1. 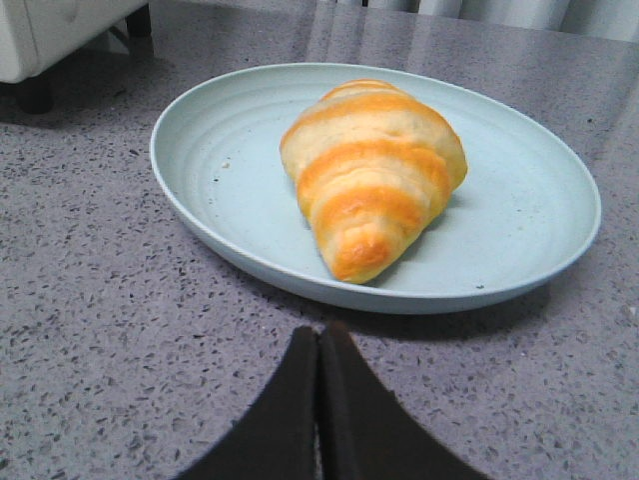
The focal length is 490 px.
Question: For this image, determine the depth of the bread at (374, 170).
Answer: Approximately 19.0 centimeters

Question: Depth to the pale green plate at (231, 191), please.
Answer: Approximately 23.1 centimeters

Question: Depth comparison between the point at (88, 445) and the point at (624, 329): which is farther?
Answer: The point at (624, 329)

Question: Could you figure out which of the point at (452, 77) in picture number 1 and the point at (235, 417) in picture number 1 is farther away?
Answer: The point at (452, 77) in picture number 1

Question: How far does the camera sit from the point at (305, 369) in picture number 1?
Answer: Approximately 9.1 centimeters

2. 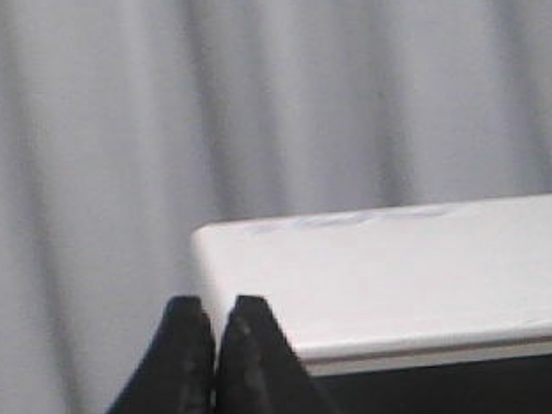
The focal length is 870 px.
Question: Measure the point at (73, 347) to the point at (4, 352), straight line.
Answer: Approximately 5.4 centimeters

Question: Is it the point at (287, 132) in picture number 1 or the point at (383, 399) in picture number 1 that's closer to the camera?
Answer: The point at (383, 399) in picture number 1

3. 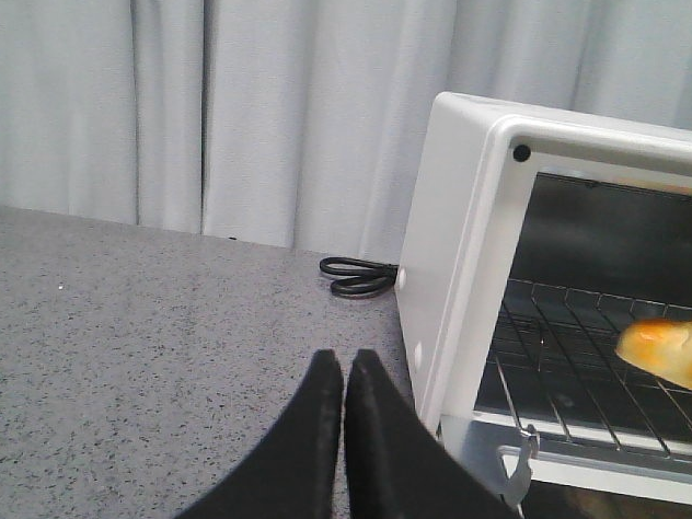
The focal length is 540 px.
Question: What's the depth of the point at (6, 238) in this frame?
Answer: Approximately 55.1 centimeters

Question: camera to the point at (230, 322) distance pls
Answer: Approximately 45.3 centimeters

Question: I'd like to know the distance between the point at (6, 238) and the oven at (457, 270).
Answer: Approximately 48.5 centimeters

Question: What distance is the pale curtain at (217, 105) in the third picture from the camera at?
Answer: Approximately 56.6 centimeters

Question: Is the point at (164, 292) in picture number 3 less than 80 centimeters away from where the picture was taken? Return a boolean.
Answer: True

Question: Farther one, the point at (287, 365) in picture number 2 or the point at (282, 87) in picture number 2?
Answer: The point at (282, 87) in picture number 2

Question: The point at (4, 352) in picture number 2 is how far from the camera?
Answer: Approximately 69.8 centimeters

